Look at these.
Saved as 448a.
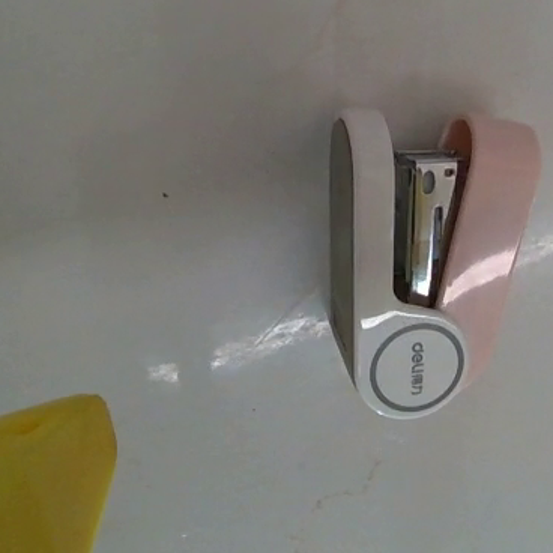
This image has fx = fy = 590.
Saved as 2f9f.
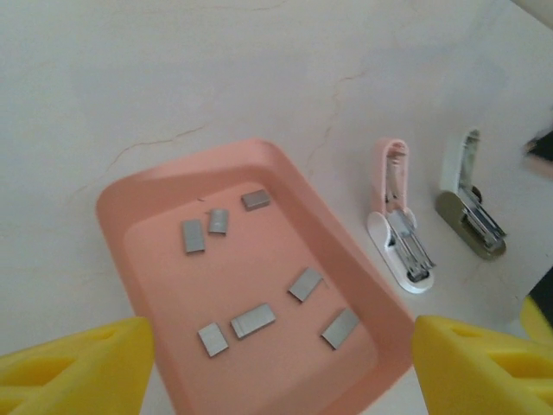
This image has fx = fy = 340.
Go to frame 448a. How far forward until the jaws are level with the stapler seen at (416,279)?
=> 1.4 inches.
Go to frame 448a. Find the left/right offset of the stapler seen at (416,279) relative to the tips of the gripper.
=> Right 0.6 inches.
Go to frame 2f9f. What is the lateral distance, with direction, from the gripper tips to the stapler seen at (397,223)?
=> Right 3.5 inches.
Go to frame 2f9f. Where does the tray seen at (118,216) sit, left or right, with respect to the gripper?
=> Left.
